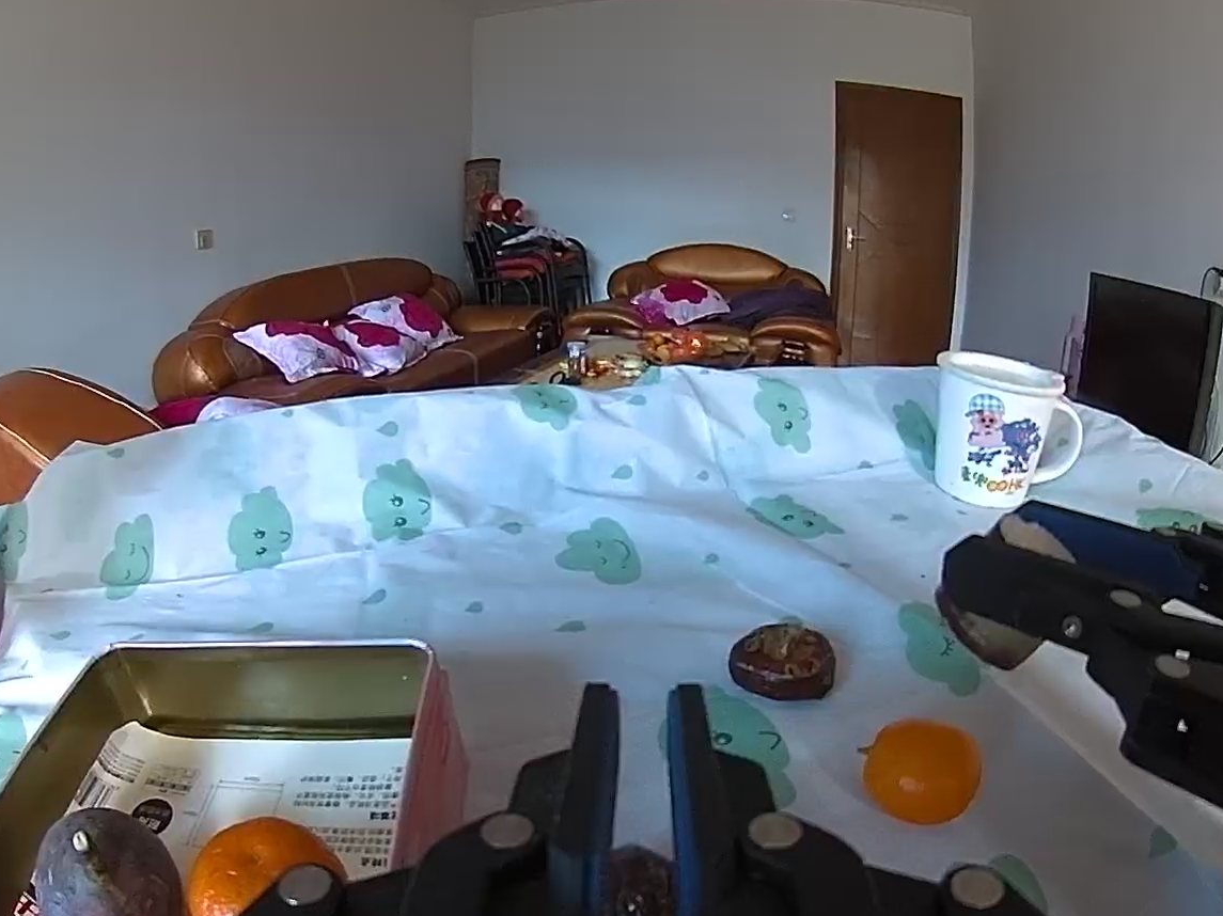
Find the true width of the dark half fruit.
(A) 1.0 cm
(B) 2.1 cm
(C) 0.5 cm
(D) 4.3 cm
D
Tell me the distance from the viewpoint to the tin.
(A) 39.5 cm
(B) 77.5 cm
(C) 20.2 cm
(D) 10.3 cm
C
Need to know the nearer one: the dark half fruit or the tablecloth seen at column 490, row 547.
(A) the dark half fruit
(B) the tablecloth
A
